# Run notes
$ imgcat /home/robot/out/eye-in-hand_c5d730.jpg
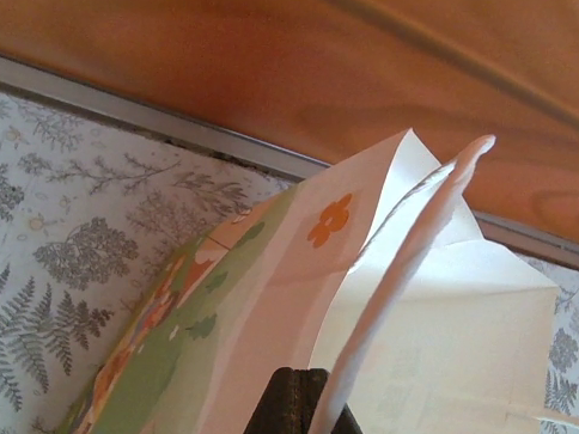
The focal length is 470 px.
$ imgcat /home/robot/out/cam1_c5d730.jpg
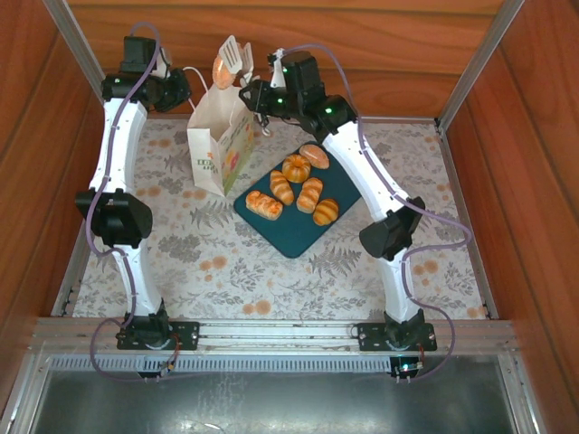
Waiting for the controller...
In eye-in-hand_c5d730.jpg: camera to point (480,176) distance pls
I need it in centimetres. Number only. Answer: 54.4
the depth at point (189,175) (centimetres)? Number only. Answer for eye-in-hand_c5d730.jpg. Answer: 42.5
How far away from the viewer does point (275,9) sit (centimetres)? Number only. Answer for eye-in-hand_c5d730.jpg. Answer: 33.1
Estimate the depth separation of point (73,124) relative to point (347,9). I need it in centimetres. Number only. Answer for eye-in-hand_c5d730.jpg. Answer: 5.8
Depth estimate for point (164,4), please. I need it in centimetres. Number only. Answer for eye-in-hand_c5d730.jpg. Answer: 33.2
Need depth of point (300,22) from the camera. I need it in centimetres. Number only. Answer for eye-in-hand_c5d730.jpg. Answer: 34.3
